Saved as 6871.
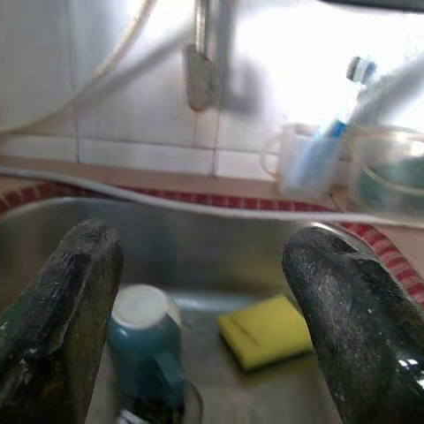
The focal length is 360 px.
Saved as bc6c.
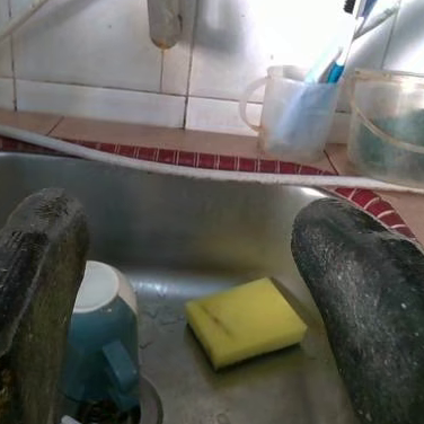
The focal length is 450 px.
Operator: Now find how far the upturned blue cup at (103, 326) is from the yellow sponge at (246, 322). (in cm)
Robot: 16 centimeters
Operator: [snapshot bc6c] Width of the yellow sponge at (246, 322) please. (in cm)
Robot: 10 centimeters
